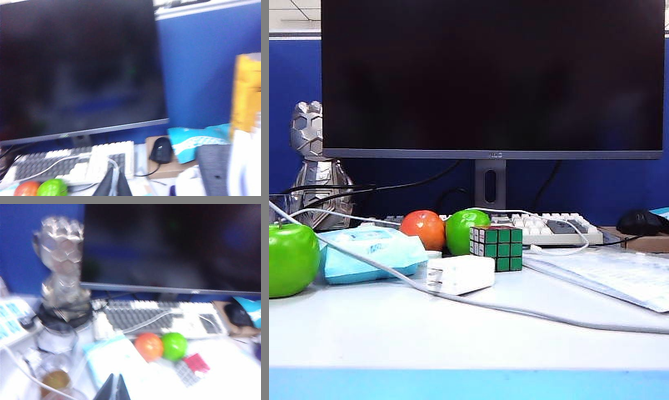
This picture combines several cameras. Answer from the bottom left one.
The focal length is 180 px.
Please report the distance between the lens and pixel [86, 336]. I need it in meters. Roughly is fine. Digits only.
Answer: 0.52
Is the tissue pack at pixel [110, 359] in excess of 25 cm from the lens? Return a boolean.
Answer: True
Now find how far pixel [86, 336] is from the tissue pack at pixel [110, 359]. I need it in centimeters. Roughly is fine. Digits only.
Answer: 11
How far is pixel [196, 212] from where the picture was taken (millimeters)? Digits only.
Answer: 354
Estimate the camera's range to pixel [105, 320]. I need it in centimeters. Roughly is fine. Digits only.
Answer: 53
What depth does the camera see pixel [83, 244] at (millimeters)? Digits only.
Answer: 346
